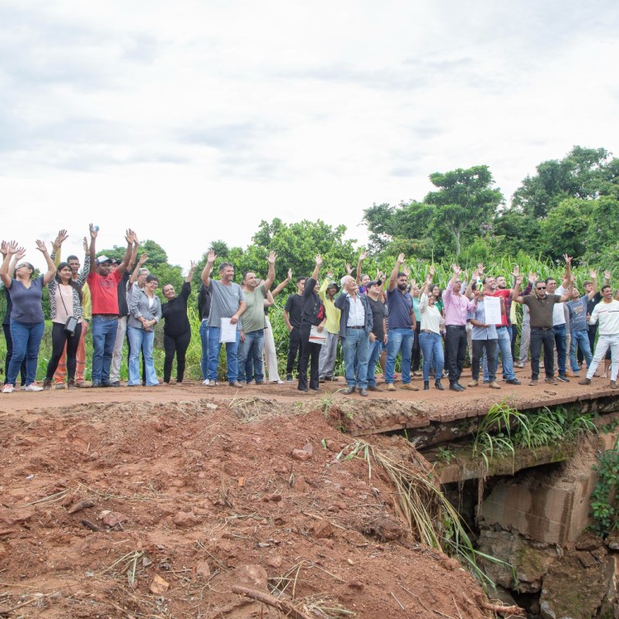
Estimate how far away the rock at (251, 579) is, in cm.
375.4
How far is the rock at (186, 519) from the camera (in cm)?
432.0
